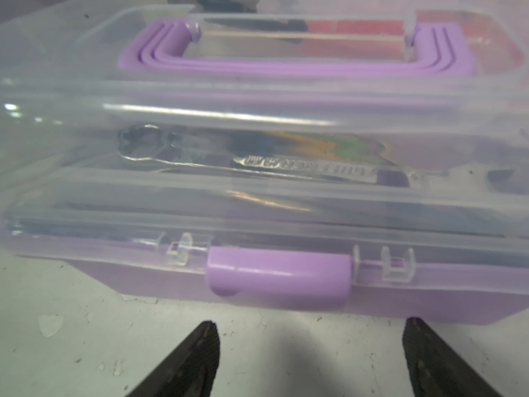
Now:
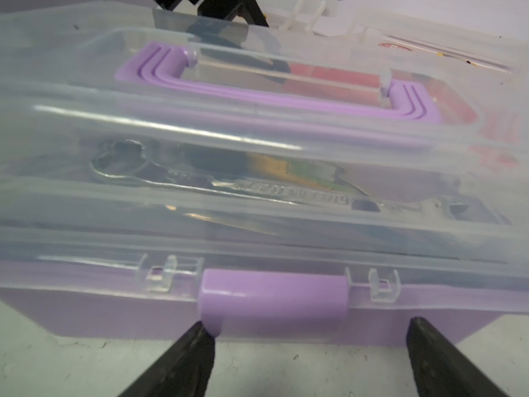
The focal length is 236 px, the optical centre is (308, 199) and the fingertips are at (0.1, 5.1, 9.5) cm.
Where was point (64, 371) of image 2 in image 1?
[129, 321]
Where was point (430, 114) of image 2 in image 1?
[459, 62]
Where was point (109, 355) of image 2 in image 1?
[161, 310]
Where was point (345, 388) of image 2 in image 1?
[367, 350]
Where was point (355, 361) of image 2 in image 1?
[377, 325]
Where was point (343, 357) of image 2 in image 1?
[365, 322]
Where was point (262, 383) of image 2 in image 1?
[288, 339]
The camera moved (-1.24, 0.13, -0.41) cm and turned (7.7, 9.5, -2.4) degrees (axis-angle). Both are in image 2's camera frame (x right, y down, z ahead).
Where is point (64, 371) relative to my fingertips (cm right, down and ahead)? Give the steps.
Match in image 1: (129, 321)
Lens distortion: small
With the camera's turn undone = (129, 321) rotated by (-7.7, -9.5, 2.4) degrees = (28, 380)
Disparity in x = 28 − 64 = -36 px
Pixels from centre = 28 − 308 = -280 px
Depth = (focal length × move right − pixels from centre × move ahead) ÷ disparity = (236 × (-1.24) − (-280) × (-0.41)) ÷ (-36) = (-292.64 − 114.8) ÷ (-36) = -407.44 ÷ (-36) = 11.3 cm
Right of the camera ≈ -11.7 cm
Down from the camera ≈ 7.7 cm
From the fingertips = (right, down, depth) − fingertips = (-11.7, 7.7, 11.3) − (0.1, 5.1, 9.5) = (-11.8, 2.6, 1.8) cm
Between the fingers? no
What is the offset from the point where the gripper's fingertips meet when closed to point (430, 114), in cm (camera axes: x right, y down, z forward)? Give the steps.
Match in image 1: (459, 62)
Lens distortion: small
With the camera's turn undone = (459, 62) rotated by (-7.7, -9.5, 2.4) degrees = (406, 115)
Disparity in x = 406 − 430 = -24 px
Pixels from centre = 406 − 308 = 98 px
Depth = (focal length × move right − pixels from centre × move ahead) ÷ disparity = (236 × (-1.24) − 98 × (-0.41)) ÷ (-24) = (-292.64 − (-40.18)) ÷ (-24) = -252.46 ÷ (-24) = 10.5 cm
Right of the camera ≈ 5.4 cm
Down from the camera ≈ -3.5 cm
From the fingertips = (right, down, depth) − fingertips = (5.4, -3.5, 10.5) − (0.1, 5.1, 9.5) = (5.3, -8.6, 1.0) cm
Between the fingers? no
